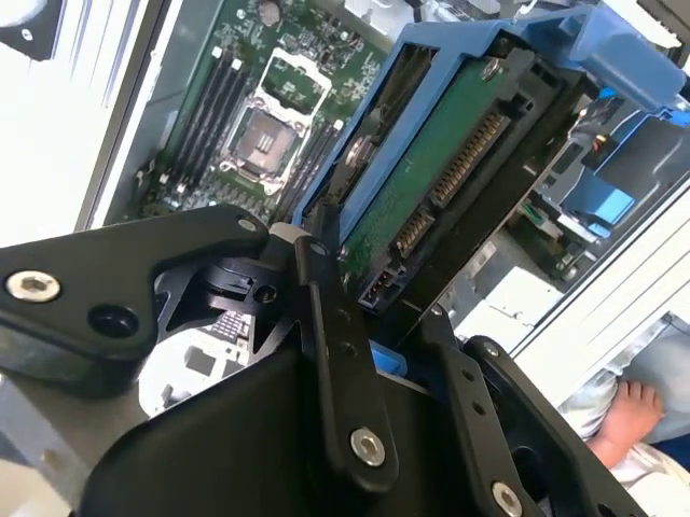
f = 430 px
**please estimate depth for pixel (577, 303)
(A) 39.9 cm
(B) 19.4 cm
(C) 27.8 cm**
A

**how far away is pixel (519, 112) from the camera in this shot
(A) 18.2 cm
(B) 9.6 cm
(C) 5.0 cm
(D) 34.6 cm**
B

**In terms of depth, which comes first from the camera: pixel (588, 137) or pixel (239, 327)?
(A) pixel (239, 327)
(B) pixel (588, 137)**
B

